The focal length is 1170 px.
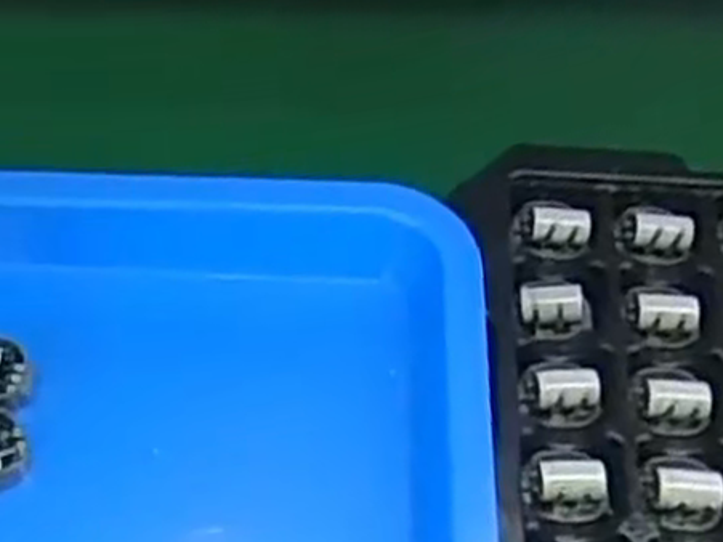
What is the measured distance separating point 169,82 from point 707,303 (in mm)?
547

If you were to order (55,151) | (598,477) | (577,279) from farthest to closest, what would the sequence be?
1. (55,151)
2. (577,279)
3. (598,477)

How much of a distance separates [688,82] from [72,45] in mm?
1311

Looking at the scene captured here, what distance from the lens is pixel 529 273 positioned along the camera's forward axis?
1.406 feet

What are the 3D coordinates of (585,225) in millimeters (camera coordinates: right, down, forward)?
(80, -16, 428)

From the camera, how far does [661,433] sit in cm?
40.1

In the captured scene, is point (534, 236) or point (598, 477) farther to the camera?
point (534, 236)

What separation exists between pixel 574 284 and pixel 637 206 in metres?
0.04

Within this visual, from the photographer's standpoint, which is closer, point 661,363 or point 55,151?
point 661,363

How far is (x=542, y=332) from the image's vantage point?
0.42 m

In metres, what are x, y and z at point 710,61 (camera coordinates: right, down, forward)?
(0.553, -0.332, 1.899)

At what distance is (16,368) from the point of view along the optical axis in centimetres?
40.2

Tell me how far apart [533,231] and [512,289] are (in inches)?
1.25

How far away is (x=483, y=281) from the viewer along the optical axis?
40.5 cm

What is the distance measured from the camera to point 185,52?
87.4cm

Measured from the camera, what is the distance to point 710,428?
1.294 feet

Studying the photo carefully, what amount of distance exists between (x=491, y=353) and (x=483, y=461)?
3.9cm

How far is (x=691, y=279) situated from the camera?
426mm

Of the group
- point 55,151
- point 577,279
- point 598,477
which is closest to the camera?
point 598,477

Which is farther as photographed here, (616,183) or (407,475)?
(616,183)

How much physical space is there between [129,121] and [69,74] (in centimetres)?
5.6

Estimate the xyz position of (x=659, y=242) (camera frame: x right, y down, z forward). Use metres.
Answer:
(0.107, -0.010, 0.429)

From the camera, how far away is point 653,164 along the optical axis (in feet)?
1.50
